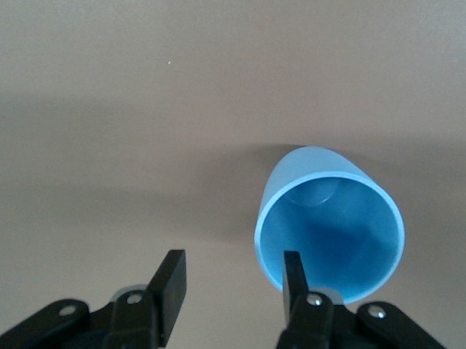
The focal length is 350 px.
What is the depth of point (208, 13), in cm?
25.5
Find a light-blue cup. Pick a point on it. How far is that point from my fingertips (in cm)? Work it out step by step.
Where the fingertips would meet: pixel (236, 271), depth ~ 16.4 cm
Light-blue cup: pixel (324, 210), depth ~ 27.5 cm
Forward = object depth - fingertip depth = 27.5 - 16.4 = 11.1 cm
Right of the fingertips ~ 6.2 cm
Down from the fingertips ~ -0.7 cm
Straight-line distance = sqrt(forward**2 + right**2 + down**2) = sqrt(11.1**2 + 6.2**2 + (-0.7)**2) = 12.7 cm
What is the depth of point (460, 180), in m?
0.280
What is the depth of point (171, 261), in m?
0.145
